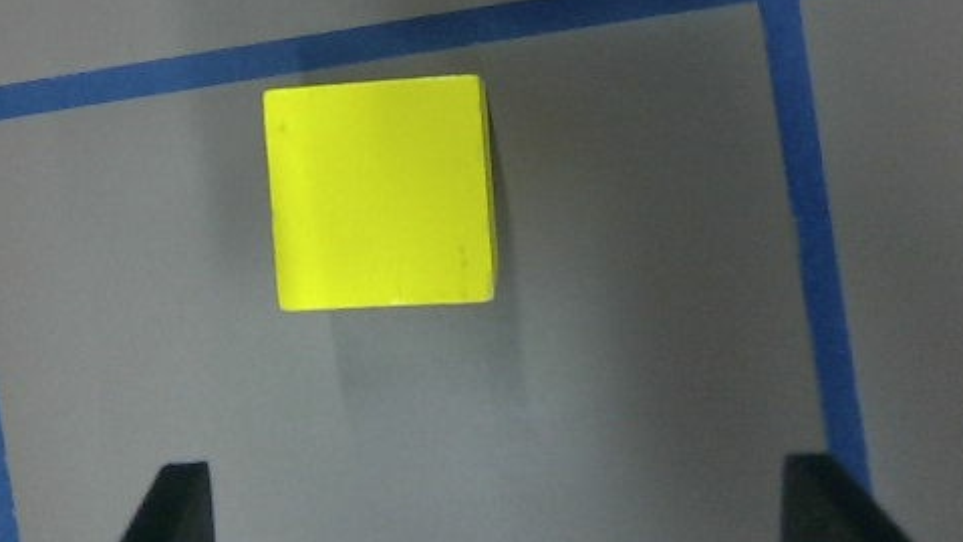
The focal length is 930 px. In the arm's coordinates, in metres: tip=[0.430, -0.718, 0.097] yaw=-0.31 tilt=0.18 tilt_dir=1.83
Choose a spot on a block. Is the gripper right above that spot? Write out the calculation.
Block: at (379, 162)
Going straight down, the gripper lands at: (501, 367)
Offset right in the picture ≈ -0.025 m
Offset up in the picture ≈ 0.055 m
Picture right, in the arm's axes = (cos(yaw), sin(yaw)) = (cos(-0.31), sin(-0.31)) = (0.952, -0.305)
Picture up, in the arm's axes = (-sin(yaw), cos(yaw)) = (0.305, 0.952)
Move = offset right × picture right + offset up × picture up = -0.025 × (0.952, -0.305) + 0.055 × (0.305, 0.952) = (-0.007, 0.060) m
New position = tip + move = (0.430, -0.718) + (-0.007, 0.060) = (0.423, -0.658) m
Distance to move = √((-0.007)² + 0.060²) = 0.060 m
Lined up (within 0.02 m)? 0.060 ≥ 0.02, so no
